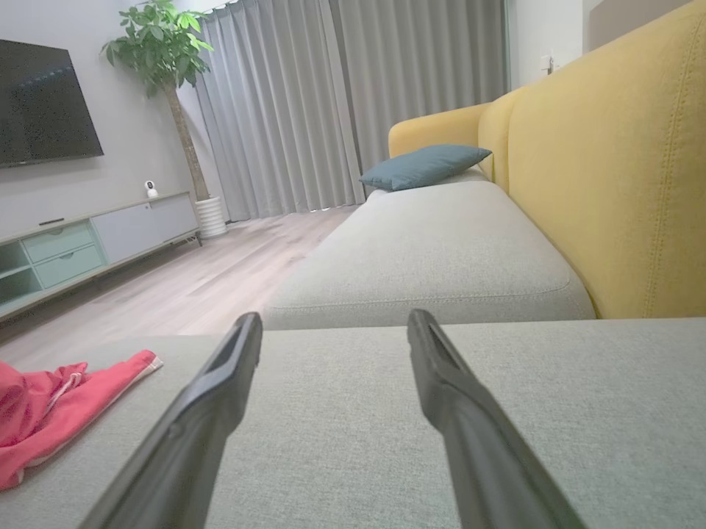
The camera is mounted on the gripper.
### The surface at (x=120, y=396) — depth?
35.6cm

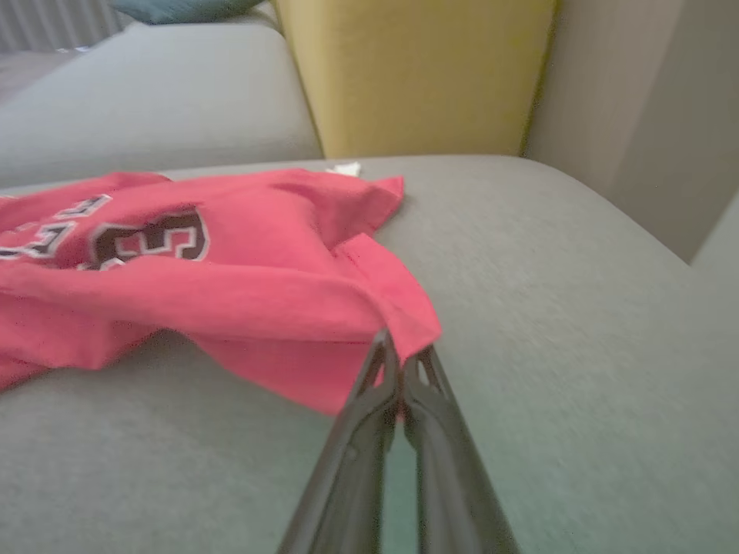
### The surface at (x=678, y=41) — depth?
37.0cm

